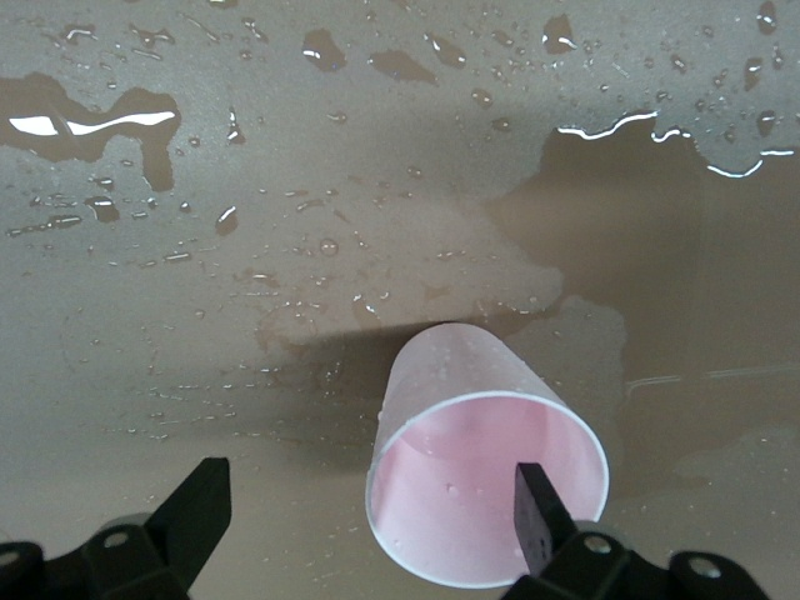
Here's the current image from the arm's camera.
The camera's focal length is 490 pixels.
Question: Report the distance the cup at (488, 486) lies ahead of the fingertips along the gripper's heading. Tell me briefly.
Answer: 1.3 in in the pointing direction.

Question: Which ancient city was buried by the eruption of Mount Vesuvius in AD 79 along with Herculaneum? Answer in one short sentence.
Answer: Pompeii was buried by the eruption along with Herculaneum.

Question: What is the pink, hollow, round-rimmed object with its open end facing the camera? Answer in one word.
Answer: Cup

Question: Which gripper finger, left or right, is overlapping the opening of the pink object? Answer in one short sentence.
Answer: The right gripper finger overlaps the opening.

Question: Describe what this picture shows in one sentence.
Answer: A pink cup lies on its side on a wet grey surface dotted with water droplets and puddles, with two black gripper fingers at the bottom of the view.

